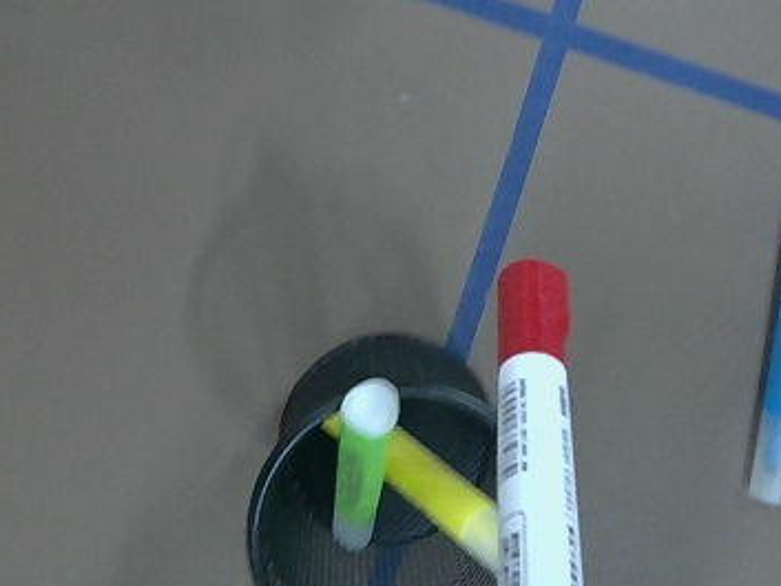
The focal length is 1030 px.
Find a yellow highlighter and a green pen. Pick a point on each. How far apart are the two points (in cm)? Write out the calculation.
Yellow highlighter: pixel (461, 511), depth ≈ 30.5 cm
Green pen: pixel (372, 403), depth ≈ 28.5 cm
Gap across the image ≈ 4.3 cm
Depth gap = 30.5 − 28.5 = 2.0 cm
Straight-line distance = √(gap across the image² + depth gap²) = √(4.3² + 2.0²) = 4.7 cm
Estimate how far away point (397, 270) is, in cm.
39.1
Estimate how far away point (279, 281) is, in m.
0.39
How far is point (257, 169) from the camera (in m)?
0.38
